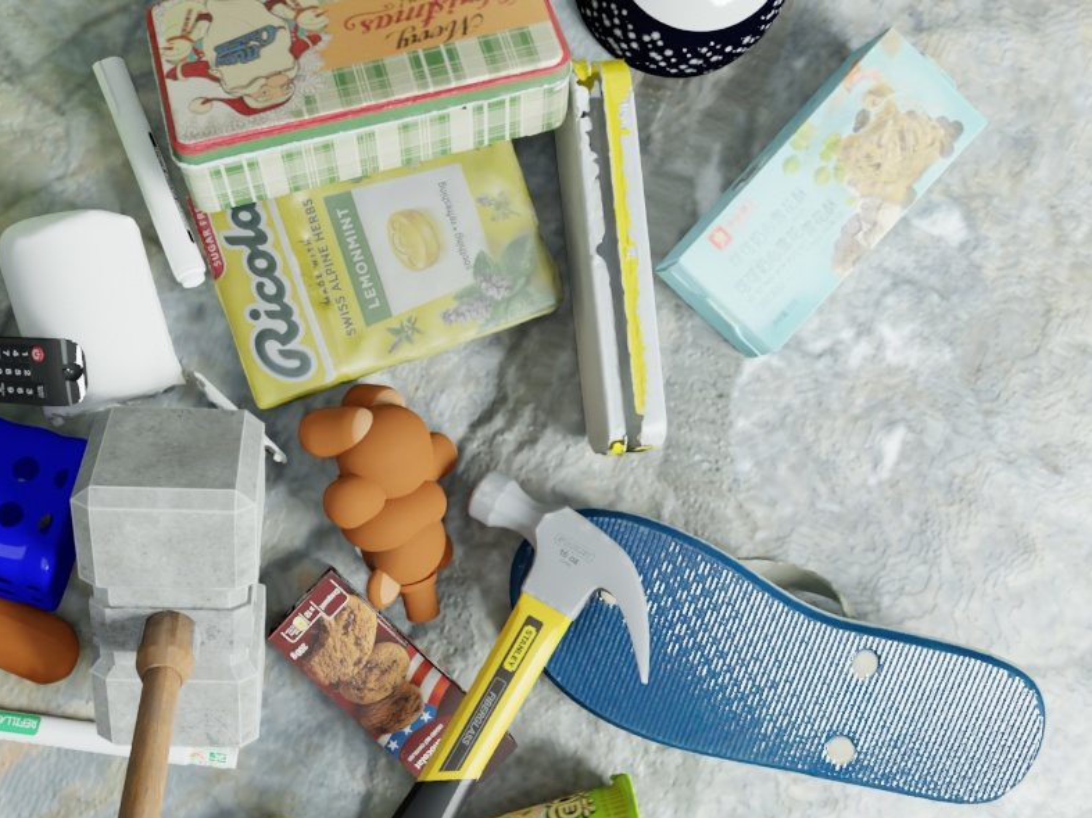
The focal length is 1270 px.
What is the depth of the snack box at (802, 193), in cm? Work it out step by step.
Edge pixels: (938, 66), (704, 320)
Physical size ≈ 18.8 cm
Size in pixels = √((938 - 704)² + (320 - 66)²) = 345 px
Distance from the camera = focal length · physical size / size in pixels = 1270 · 18.8 / 345 = 69.2 cm
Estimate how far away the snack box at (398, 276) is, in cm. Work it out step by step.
Edge pixels: (224, 314), (536, 212)
Physical size ≈ 17.7 cm
Size in pixels = √((536 - 224)² + (314 - 212)²) = 328 px
Distance from the camera = focal length · physical size / size in pixels = 1270 · 17.7 / 328 = 68.5 cm
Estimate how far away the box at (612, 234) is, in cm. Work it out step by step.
Edge pixels: (589, 62), (629, 453)
Physical size ≈ 21.1 cm
Size in pixels = √((629 - 589)² + (453 - 62)²) = 393 px
Distance from the camera = focal length · physical size / size in pixels = 1270 · 21.1 / 393 = 68.2 cm
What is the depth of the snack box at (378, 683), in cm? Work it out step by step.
Edge pixels: (297, 601), (441, 736)
Physical size ≈ 11.0 cm
Size in pixels = √((441 - 297)² + (736 - 601)²) = 197 px
Distance from the camera = focal length · physical size / size in pixels = 1270 · 11.0 / 197 = 70.9 cm
